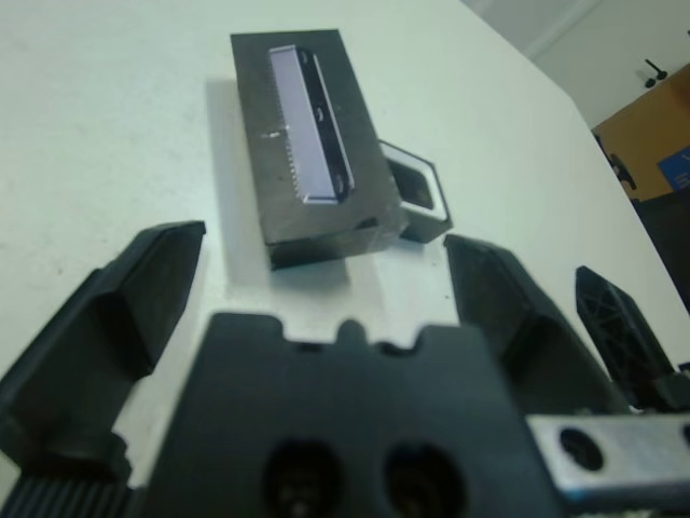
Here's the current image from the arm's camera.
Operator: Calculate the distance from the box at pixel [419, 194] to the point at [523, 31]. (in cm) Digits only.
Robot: 319.0
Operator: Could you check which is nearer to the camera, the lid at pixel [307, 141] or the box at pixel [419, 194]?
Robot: lid
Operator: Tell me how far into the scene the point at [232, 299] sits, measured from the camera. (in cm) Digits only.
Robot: 11.8
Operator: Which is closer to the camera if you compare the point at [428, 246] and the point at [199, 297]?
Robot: point at [199, 297]
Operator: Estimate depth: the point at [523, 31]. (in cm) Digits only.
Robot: 241.9
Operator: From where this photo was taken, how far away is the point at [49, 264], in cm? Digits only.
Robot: 9.3
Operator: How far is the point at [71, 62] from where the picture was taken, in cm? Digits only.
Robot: 12.4
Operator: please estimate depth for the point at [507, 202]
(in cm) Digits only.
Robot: 29.1
